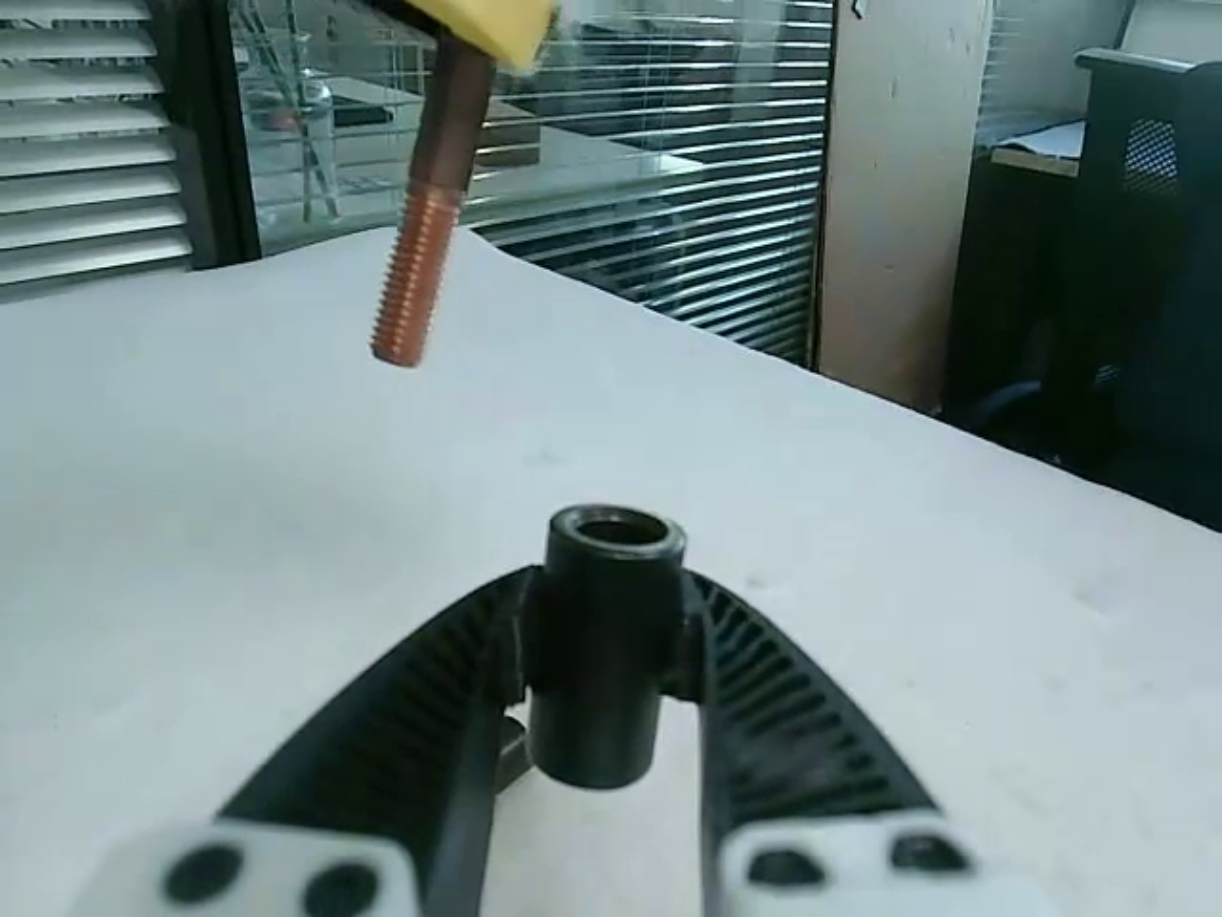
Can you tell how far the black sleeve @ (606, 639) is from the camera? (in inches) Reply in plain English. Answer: Measured from the camera, the black sleeve @ (606, 639) is 4.8 in away.
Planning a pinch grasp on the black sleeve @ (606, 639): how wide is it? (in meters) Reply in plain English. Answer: For the black sleeve @ (606, 639), the width is 0.022 m.
